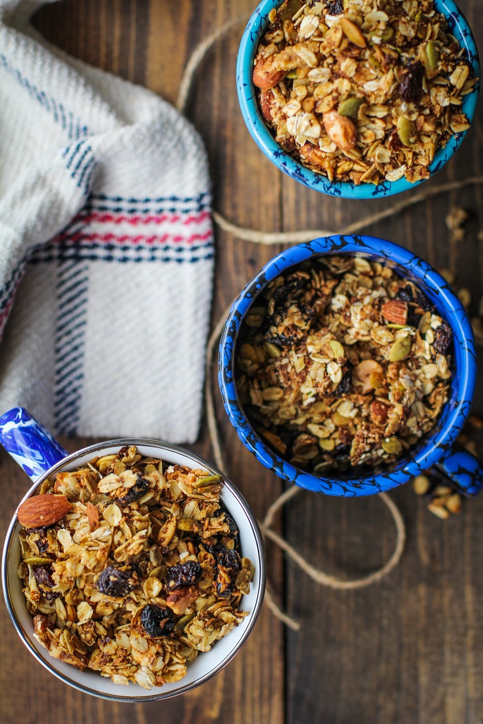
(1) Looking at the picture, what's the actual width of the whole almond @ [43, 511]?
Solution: approx. 1.2 cm
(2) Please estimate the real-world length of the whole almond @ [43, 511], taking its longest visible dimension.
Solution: approx. 2.1 cm
